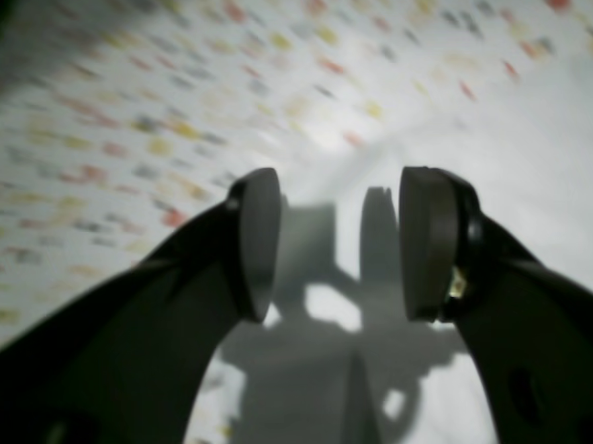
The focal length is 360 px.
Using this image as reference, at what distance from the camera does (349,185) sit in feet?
0.76

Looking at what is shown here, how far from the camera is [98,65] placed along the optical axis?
0.32 m

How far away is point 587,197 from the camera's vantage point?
0.18 meters

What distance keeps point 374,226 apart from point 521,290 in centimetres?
15.6

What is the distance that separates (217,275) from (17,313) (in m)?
0.28

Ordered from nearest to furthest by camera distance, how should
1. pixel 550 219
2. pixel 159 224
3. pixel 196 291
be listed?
1. pixel 196 291
2. pixel 550 219
3. pixel 159 224

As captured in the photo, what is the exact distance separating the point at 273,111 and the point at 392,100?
0.276ft

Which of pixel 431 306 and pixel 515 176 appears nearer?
pixel 431 306

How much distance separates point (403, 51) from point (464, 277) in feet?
0.68

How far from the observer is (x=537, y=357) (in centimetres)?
5.9

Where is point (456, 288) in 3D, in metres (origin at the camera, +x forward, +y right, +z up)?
(0.080, 0.038, -0.016)

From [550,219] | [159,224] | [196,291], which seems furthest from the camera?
[159,224]

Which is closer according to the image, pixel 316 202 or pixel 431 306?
pixel 431 306

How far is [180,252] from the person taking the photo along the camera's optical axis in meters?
0.08

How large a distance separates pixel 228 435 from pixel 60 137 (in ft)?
0.85

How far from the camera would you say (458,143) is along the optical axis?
0.21m

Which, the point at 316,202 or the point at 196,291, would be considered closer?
the point at 196,291

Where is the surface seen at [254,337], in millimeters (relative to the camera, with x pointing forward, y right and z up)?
(229, -25, -71)

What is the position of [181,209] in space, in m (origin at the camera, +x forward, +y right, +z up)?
(0.267, -0.079, 0.009)

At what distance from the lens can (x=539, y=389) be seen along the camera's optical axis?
2.31 inches

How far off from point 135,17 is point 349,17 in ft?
0.60

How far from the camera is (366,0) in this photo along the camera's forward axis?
25.3 cm

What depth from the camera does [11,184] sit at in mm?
315
